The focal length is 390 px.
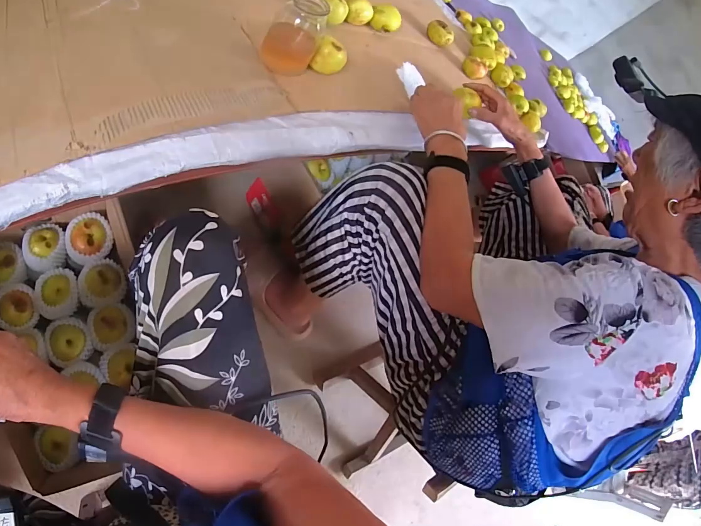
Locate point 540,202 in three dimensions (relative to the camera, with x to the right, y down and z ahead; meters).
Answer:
(0.376, -0.125, 0.680)

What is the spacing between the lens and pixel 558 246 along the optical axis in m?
0.713

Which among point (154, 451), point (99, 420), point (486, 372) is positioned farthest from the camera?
point (486, 372)

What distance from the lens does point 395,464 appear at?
0.902 meters

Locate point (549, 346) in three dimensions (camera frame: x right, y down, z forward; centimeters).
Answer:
(22.7, 8.1, 38.2)

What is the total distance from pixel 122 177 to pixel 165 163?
4.9 cm

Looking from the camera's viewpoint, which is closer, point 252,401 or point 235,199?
point 252,401

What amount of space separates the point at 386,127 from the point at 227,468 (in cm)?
51.6

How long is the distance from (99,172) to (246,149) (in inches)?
6.74

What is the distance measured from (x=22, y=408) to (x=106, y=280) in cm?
33.8

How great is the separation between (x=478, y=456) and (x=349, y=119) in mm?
516

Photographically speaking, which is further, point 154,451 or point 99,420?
point 154,451

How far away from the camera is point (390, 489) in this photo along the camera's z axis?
2.851 ft

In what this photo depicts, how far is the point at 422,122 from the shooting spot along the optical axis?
1.853ft

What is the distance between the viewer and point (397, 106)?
2.016 feet

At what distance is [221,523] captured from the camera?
8.63 inches

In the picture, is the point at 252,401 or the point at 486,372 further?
the point at 486,372

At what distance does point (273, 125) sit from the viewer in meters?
0.455

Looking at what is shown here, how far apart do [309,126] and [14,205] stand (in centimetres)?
36.7

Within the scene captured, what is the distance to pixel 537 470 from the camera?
1.440ft

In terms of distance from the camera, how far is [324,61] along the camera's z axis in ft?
1.689

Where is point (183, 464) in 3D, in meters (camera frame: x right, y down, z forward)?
(-0.128, 0.161, 0.257)

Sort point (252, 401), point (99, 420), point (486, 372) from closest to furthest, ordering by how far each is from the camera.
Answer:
point (99, 420), point (252, 401), point (486, 372)
